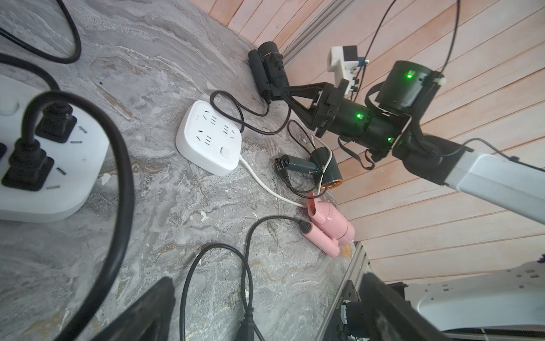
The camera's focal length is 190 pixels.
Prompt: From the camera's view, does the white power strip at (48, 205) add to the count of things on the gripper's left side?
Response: yes

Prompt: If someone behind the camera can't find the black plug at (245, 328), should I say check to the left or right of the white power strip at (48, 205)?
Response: right

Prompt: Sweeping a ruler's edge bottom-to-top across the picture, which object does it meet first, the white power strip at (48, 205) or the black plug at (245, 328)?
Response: the black plug

